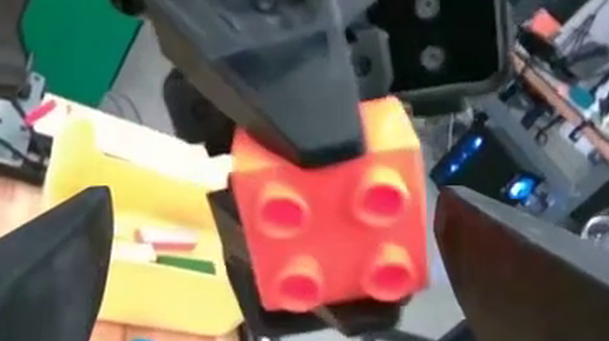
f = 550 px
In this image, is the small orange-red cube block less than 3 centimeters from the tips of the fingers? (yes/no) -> Yes.
